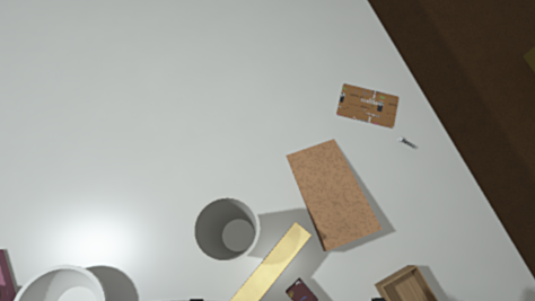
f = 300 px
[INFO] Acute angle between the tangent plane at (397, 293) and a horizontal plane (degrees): 0
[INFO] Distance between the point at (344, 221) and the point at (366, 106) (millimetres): 180
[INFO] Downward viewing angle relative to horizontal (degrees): 70
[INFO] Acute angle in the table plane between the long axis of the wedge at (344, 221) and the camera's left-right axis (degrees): 70
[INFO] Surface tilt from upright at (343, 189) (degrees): 78
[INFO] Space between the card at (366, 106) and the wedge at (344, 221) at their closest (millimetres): 37
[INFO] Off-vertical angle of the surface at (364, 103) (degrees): 90
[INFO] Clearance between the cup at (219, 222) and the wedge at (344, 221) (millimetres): 71
